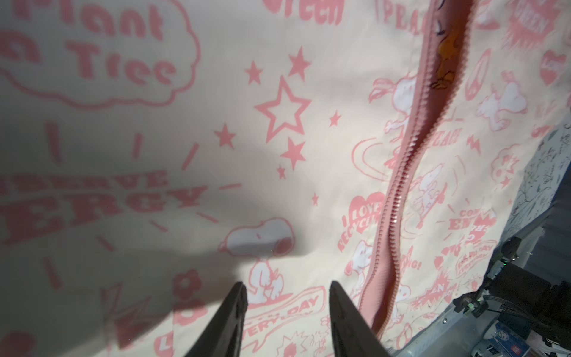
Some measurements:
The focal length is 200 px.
closer one (the surface at (120, 101), the surface at (468, 170)): the surface at (120, 101)
the surface at (334, 15) distance from the surface at (120, 128): 86 mm
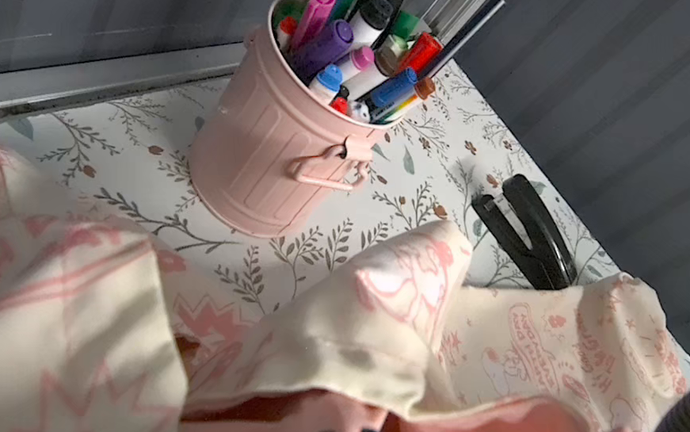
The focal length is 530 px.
closer one (the surface at (651, 178), the surface at (222, 247)): the surface at (222, 247)
the surface at (222, 247) distance from the surface at (651, 178): 523 mm
